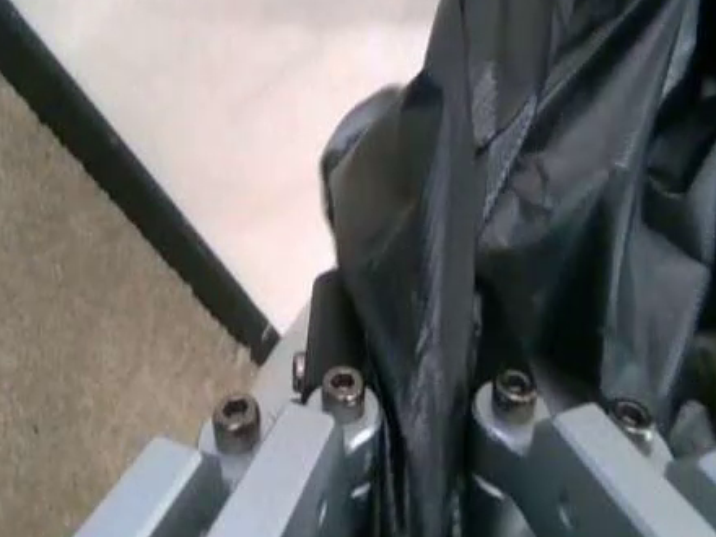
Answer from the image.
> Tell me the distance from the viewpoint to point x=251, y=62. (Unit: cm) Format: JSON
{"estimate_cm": 41.5}
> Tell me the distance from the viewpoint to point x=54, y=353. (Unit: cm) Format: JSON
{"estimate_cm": 44.9}
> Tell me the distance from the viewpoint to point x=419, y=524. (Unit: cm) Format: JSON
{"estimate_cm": 8.8}
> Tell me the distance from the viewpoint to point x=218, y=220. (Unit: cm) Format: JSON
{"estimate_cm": 53.0}
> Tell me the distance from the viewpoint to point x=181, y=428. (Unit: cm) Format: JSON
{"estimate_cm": 56.0}
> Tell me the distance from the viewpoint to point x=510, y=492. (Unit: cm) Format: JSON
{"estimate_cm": 8.8}
